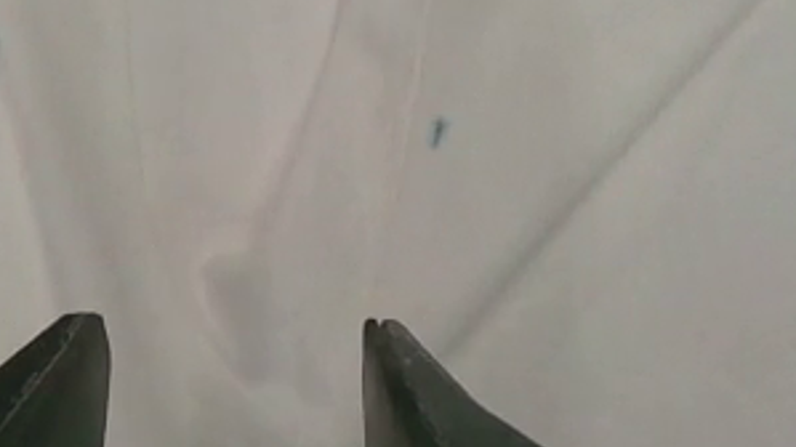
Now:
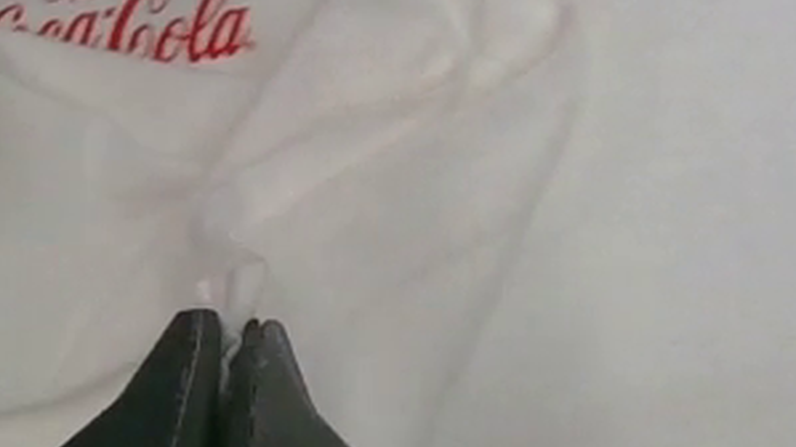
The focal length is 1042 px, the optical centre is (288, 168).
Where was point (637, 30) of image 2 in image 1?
out of view
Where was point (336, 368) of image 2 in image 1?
out of view
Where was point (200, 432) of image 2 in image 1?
on the gripper
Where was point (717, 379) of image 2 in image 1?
out of view
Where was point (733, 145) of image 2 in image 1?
out of view
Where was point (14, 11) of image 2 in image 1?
out of view
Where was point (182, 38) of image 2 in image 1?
out of view
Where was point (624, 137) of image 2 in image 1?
out of view
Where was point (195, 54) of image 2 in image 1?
out of view
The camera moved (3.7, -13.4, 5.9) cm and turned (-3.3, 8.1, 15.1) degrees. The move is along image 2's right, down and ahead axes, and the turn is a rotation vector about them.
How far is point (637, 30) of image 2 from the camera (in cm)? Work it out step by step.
Same point in image 1: out of view, so can't triangulate
Estimated depth ≈ 22.1 cm
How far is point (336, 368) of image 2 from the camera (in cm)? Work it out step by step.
Same point in image 1: out of view, so can't triangulate
Estimated depth ≈ 19.9 cm
